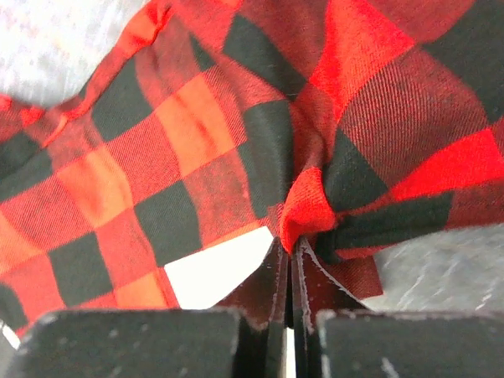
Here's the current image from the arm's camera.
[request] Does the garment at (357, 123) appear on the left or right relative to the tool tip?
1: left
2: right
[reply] 2
